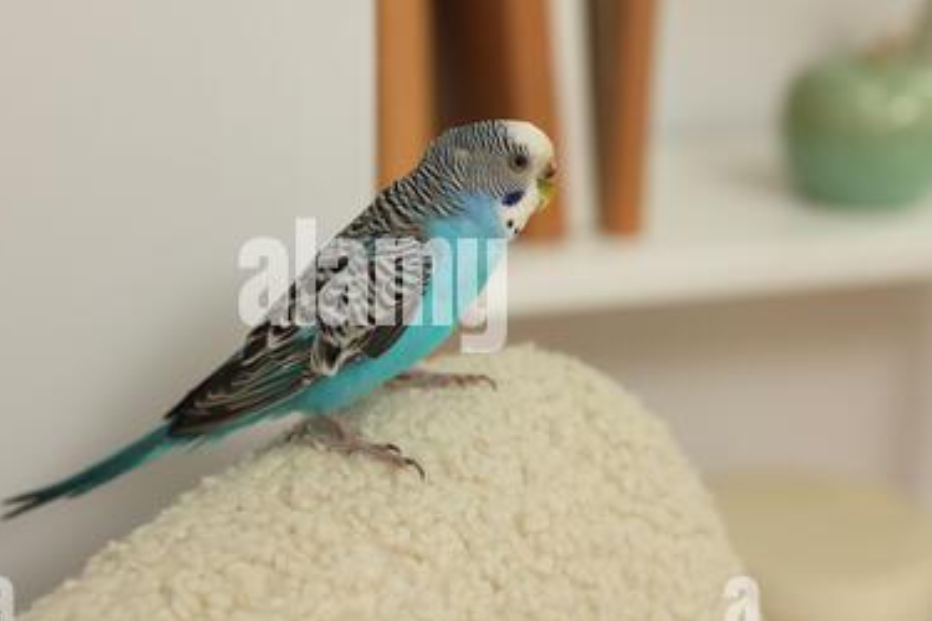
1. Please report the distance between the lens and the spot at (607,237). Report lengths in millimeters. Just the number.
716
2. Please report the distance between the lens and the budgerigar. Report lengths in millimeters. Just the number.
511
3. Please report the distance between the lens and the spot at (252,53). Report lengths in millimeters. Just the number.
555
